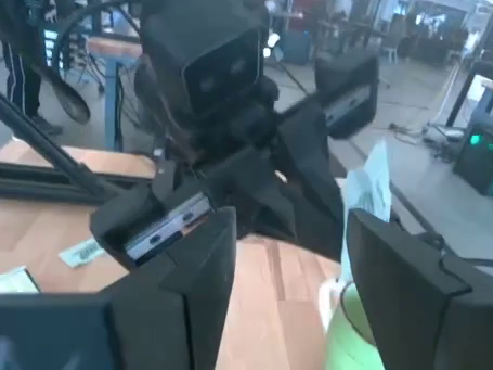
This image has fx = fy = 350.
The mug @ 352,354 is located 24.9 cm from the end effector's fingertips.
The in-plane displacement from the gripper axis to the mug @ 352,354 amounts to 7.1 cm to the right and 19.8 cm down.
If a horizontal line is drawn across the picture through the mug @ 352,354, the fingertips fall above it.
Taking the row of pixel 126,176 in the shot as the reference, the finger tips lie below it.
